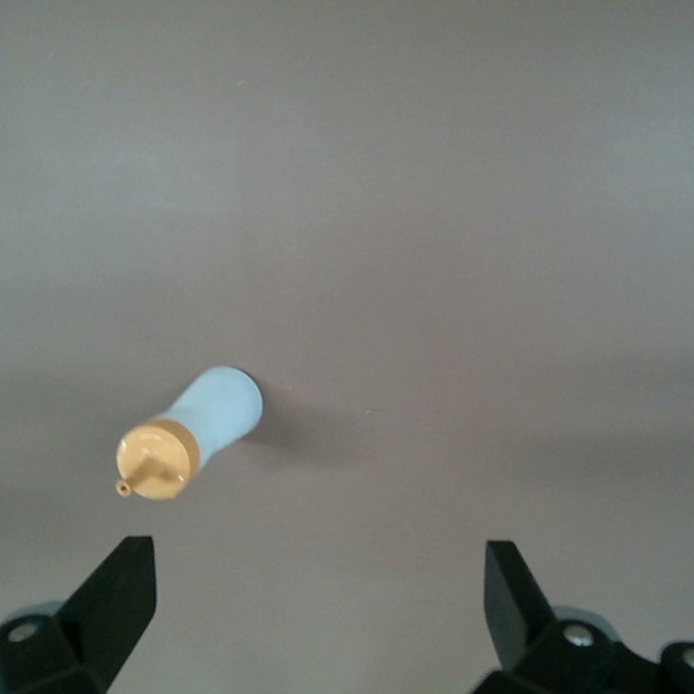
<question>How close are the fingertips to the translucent whitish squeeze bottle at pixel (162, 453), distance-wise?</question>
<answer>About 25.4 cm</answer>
